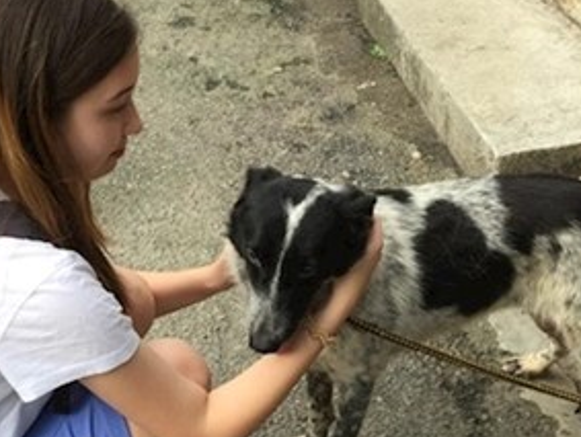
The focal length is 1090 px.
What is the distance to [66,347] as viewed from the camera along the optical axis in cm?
192

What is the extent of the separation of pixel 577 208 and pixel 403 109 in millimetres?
2003

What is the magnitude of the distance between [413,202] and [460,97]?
60.1 inches

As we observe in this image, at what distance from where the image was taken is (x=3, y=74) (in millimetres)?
1878

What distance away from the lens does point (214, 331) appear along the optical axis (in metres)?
3.51

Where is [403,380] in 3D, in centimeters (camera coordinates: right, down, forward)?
(34, 49, 328)

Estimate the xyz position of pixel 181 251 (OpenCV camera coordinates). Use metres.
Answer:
(-0.39, 0.12, 3.90)

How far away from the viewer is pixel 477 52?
4544 mm

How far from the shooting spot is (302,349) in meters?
2.33

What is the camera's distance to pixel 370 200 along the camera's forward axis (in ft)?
7.77

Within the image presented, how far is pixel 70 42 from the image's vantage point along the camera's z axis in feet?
6.28

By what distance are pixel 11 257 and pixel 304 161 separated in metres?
2.58

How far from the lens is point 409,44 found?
4.72 meters

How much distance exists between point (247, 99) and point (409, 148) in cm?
83

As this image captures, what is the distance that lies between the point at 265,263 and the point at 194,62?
299 cm

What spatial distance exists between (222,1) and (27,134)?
13.0ft

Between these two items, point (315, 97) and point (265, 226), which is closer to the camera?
point (265, 226)

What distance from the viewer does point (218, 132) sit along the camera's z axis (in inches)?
182

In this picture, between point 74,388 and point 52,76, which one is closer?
point 52,76

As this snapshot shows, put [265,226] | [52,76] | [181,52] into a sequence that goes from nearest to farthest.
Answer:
[52,76], [265,226], [181,52]

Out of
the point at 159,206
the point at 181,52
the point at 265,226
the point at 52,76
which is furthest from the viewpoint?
the point at 181,52

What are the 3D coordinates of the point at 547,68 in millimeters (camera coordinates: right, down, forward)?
(999, -582, 4346)

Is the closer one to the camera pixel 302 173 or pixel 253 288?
pixel 253 288
